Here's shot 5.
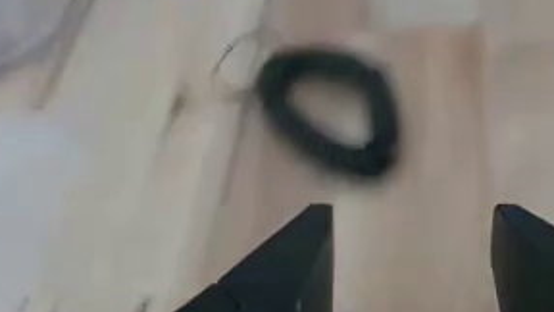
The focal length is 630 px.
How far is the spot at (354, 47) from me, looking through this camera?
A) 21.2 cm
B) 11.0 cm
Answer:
A
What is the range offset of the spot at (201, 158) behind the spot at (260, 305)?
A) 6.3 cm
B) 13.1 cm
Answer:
B
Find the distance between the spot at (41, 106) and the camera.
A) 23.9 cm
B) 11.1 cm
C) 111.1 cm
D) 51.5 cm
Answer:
A
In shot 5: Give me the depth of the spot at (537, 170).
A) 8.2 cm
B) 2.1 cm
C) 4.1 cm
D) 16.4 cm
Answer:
D
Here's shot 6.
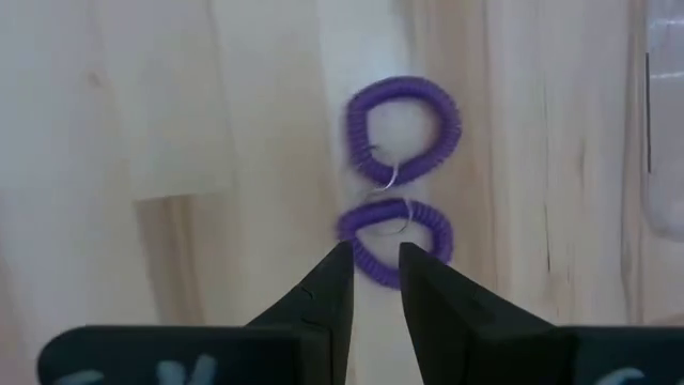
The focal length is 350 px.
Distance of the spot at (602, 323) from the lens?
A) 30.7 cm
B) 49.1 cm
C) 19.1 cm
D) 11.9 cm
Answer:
C
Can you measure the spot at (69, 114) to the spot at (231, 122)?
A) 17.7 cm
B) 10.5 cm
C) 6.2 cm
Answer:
C
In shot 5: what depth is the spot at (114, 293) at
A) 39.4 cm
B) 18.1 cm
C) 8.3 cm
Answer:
B
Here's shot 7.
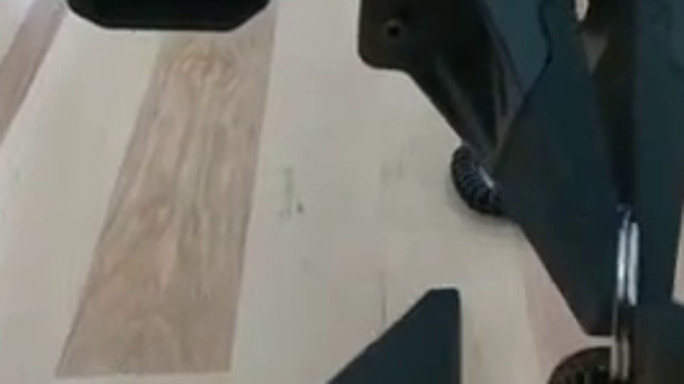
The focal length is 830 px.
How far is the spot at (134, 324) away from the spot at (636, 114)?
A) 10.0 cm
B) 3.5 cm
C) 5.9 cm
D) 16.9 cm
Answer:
D
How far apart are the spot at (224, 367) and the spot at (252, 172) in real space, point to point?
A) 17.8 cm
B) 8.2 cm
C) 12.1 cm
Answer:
B
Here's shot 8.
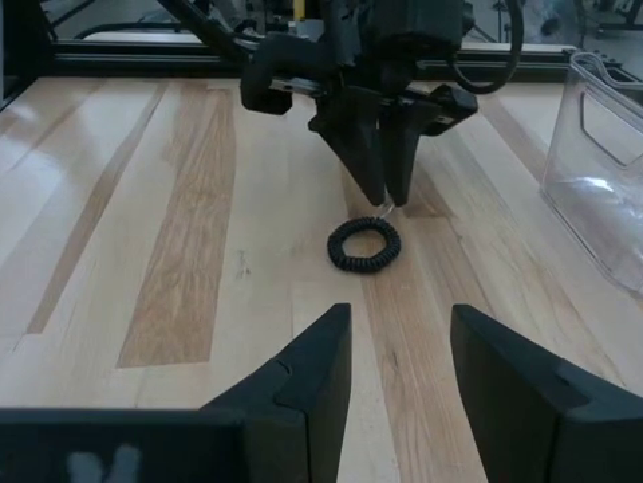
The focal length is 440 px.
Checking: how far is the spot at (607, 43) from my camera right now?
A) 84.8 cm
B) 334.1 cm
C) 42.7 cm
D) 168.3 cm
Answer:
B
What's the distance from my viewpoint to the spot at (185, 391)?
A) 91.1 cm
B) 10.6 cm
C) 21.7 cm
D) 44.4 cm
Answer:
C
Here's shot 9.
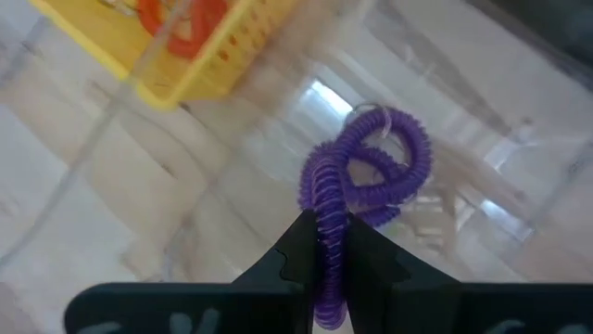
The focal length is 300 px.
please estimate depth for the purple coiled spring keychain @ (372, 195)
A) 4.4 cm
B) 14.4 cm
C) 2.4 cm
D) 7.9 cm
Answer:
B
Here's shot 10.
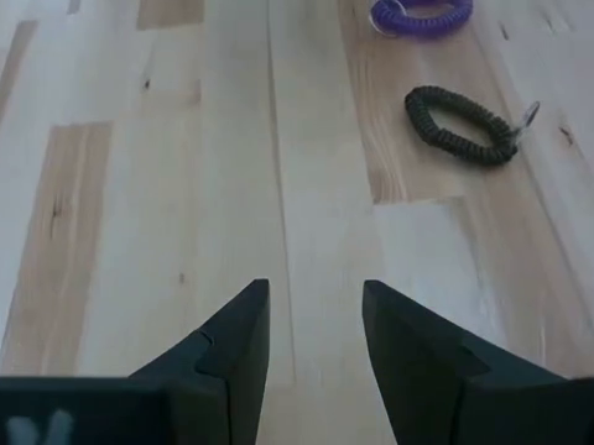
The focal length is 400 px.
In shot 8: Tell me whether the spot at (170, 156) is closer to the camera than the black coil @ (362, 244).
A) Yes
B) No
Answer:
B
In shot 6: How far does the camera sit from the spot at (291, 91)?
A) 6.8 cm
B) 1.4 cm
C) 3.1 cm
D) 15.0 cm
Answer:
D
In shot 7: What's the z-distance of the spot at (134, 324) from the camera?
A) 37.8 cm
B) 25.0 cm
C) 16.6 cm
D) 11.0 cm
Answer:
B
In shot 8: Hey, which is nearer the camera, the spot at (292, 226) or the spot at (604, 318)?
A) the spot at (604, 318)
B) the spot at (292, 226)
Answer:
A
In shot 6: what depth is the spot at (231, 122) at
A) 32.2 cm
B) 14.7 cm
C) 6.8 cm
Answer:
B
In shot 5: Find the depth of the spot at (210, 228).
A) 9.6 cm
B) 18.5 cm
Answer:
B
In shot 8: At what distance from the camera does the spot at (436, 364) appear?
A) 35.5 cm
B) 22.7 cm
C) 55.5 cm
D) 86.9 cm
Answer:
B
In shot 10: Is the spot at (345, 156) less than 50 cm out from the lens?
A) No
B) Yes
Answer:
B
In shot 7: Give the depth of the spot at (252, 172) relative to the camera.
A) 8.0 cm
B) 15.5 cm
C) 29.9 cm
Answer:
C
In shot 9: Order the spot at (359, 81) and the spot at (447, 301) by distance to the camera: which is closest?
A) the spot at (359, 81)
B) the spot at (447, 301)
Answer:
B
